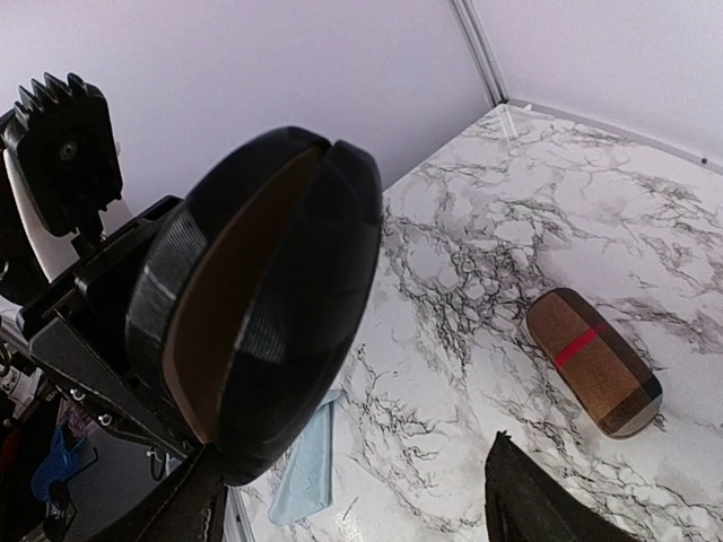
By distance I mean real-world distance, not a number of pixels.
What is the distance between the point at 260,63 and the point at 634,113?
0.58 metres

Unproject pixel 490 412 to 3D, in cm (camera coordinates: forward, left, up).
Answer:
(32.5, -12.6, -13.2)

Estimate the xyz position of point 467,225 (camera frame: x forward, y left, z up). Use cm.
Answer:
(50.0, -15.2, 5.7)

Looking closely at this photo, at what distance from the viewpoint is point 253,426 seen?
0.280 ft

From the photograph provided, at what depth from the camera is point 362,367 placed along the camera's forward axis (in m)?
0.44

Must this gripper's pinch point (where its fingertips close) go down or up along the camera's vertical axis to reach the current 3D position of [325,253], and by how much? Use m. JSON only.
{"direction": "up", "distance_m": 0.055}

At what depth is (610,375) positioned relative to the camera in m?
0.25

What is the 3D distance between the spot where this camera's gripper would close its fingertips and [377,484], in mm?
284

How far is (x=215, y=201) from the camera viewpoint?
75 mm

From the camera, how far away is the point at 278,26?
0.51 metres

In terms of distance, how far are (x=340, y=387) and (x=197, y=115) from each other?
442 mm

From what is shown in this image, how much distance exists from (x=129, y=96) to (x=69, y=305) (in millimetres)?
482

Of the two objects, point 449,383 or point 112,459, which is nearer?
point 449,383

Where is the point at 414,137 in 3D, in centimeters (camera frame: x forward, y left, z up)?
(69.6, -11.5, 24.5)

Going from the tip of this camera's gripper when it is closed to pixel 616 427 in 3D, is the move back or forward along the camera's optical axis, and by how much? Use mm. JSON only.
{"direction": "forward", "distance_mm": 137}

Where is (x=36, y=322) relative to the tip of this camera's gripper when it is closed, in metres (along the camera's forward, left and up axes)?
(0.031, 0.133, 0.029)

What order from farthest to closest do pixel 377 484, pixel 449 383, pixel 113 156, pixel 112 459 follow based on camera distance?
pixel 112 459, pixel 449 383, pixel 377 484, pixel 113 156

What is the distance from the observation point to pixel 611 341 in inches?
10.53

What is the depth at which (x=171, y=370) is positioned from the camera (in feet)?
0.25

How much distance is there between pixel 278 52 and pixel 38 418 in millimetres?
1271

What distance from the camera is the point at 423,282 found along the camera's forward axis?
1.563 feet

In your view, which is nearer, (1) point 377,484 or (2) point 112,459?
(1) point 377,484

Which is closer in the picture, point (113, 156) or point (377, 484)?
point (113, 156)

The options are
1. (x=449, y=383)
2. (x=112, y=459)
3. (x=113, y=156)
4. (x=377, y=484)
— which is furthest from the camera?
(x=112, y=459)

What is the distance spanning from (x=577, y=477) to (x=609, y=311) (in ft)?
0.53

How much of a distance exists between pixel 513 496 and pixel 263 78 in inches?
24.03

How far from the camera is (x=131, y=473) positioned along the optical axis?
1.622 feet
